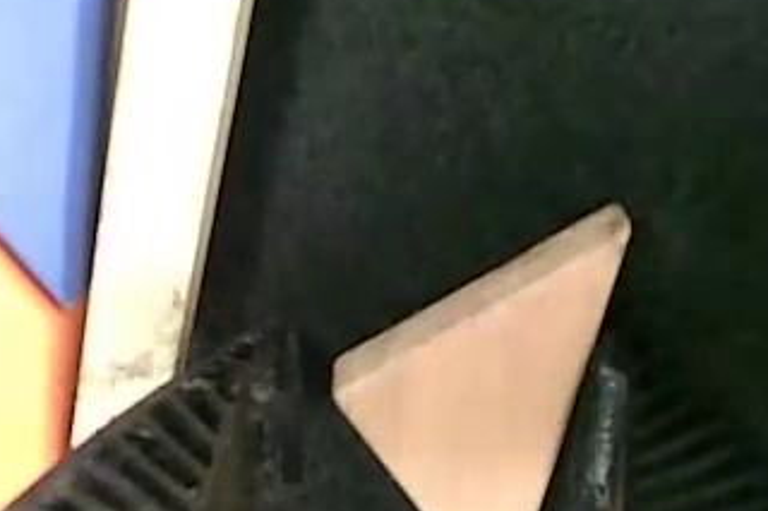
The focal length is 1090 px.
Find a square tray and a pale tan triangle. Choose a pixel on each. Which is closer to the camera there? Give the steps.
Square tray: at (190, 17), depth ≈ 9.3 cm
Pale tan triangle: at (495, 389), depth ≈ 11.4 cm
Depths: 9.3 < 11.4
Closer to the camera: square tray
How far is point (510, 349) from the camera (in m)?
0.112
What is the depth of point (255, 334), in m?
0.114
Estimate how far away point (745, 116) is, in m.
0.103
